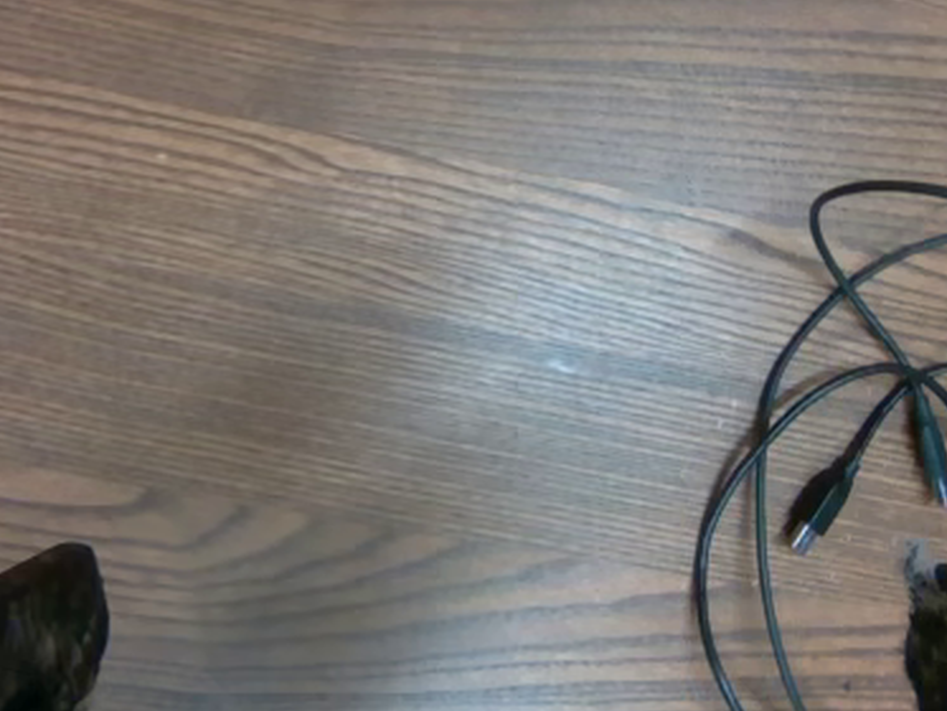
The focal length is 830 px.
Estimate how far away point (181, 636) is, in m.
0.341
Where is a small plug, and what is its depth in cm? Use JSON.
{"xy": [826, 491], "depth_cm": 36.8}
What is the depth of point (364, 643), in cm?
34.9
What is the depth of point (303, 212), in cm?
35.7
